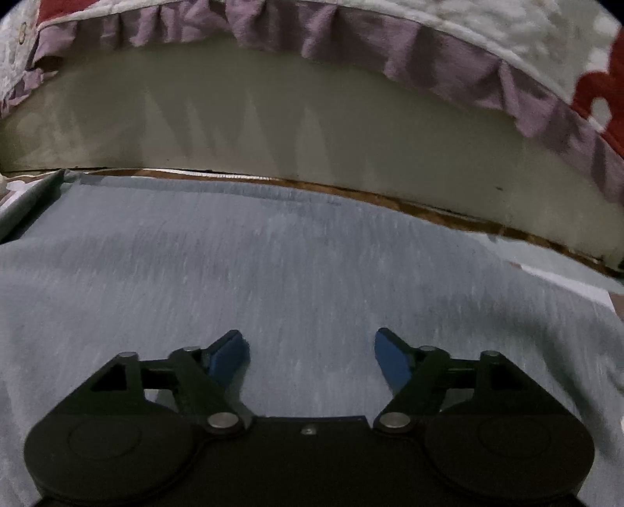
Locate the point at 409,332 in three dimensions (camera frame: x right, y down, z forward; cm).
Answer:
(5.4, 2.8, 14.6)

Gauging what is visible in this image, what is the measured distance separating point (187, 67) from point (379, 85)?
0.589 feet

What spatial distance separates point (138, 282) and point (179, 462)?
0.496 ft

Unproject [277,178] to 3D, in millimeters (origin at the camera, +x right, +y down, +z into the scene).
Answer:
(-27, -99, 281)

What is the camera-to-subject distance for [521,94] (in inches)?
5.13

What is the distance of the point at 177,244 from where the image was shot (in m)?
0.184

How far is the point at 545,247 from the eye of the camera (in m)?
0.215

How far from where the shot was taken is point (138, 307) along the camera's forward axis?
0.506 feet

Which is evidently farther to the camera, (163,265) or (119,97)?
(119,97)

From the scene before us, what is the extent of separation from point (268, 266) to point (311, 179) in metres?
0.131

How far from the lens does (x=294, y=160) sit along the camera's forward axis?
0.260 metres

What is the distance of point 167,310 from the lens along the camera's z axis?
0.154 metres

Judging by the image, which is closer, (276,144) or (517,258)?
(517,258)

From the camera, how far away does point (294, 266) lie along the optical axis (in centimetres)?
17.4

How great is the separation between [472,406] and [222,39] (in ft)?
0.951

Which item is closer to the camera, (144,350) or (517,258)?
(144,350)

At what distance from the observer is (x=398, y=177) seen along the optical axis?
23.6 cm

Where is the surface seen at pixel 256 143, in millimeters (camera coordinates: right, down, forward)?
(-47, -128, 260)

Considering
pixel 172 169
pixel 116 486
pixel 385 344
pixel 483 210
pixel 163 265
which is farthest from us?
pixel 172 169

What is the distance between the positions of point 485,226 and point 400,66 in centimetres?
15.5

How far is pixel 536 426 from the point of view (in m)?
0.045

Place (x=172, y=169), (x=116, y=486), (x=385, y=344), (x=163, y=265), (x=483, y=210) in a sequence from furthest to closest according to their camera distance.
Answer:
(x=172, y=169)
(x=483, y=210)
(x=163, y=265)
(x=385, y=344)
(x=116, y=486)

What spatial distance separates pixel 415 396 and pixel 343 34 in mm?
219
